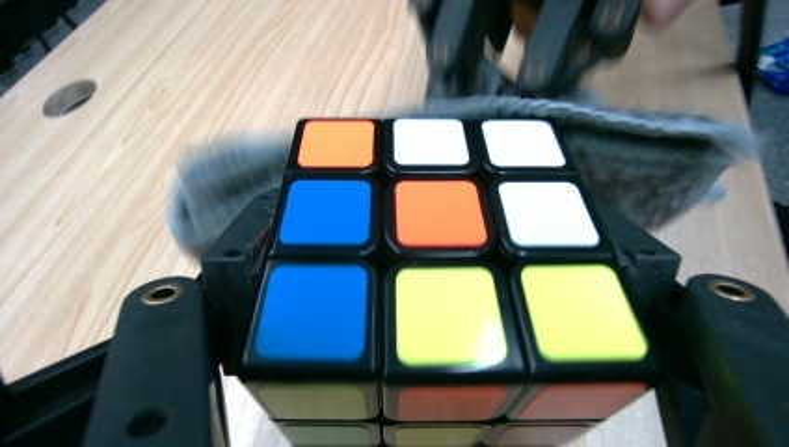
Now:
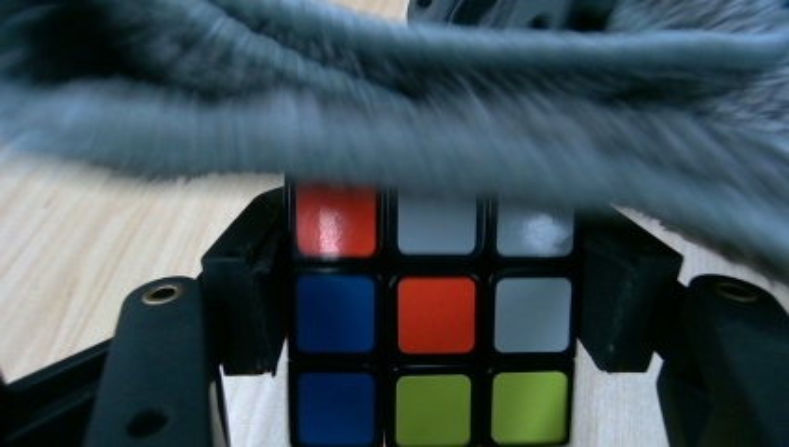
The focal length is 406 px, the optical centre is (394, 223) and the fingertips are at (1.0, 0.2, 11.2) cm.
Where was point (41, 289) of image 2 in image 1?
[52, 304]
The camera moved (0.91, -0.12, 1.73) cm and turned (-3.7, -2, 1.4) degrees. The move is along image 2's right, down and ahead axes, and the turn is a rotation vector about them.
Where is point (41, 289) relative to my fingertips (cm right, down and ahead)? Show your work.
Match in image 1: (52, 304)
Lens distortion: small
Corrected for the turn = (52, 304) rotated by (3.7, 2, -1.4) degrees = (81, 283)
Disparity in x = 81 - 41 = 40 px
Pixels from centre = 81 - 394 = -313 px
Depth = (focal length * move right - pixels from centre * move ahead) / disparity = (406 * 0.91 - (-313) * 1.73) / 40 = (369.46 - (-541.49)) / 40 = 910.95 / 40 = 22.8 cm
Right of the camera ~ -20.1 cm
Down from the camera ~ 3.7 cm
Offset = (right, down, depth) - fingertips = (-20.1, 3.7, 22.8) - (1.0, 0.2, 11.2) = (-21.1, 3.5, 11.6) cm
Between the fingers? no
